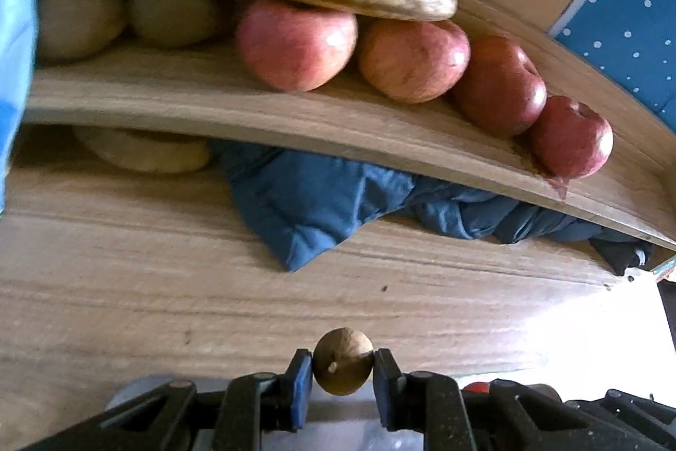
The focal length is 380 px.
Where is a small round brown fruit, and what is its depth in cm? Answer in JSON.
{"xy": [342, 360], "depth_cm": 13.9}
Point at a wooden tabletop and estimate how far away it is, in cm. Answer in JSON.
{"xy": [131, 280], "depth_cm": 19.4}
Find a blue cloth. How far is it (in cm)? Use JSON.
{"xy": [317, 206], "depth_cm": 22.0}
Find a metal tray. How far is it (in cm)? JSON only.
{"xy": [339, 430], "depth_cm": 19.5}
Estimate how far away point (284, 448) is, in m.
0.182
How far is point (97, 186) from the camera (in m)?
0.208
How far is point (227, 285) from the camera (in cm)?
21.3
